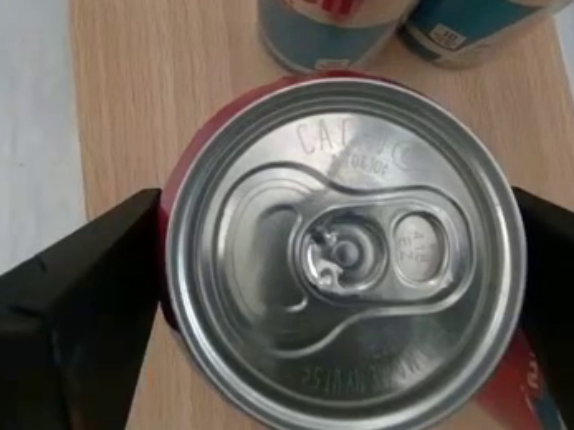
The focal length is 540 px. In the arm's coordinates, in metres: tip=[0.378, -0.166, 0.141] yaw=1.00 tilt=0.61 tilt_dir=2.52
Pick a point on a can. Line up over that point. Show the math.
Can: at (343, 243)
Going straight down, the gripper lands at: (332, 227)
Gap right in the picture ≈ -0.001 m
Gap up in the picture ≈ -0.004 m
Picture right, in the arm's axes = (cos(yaw), sin(yaw)) = (cos(1.00), sin(1.00)) = (0.540, 0.841)
Picture up, in the arm's axes = (-sin(yaw), cos(yaw)) = (-0.841, 0.540)
Move = gap right * picture right + gap up * picture up = -0.001 * (0.540, 0.841) + (-0.004) * (-0.841, 0.540) = (0.003, -0.003) m
New position = tip + move = (0.378, -0.166) + (0.003, -0.003) = (0.381, -0.169) m
Distance to move = sqrt(0.003^2 + (-0.003)^2) = 0.004 m
Lined up before the move (within 0.02 m)? 0.004 < 0.02, so yes
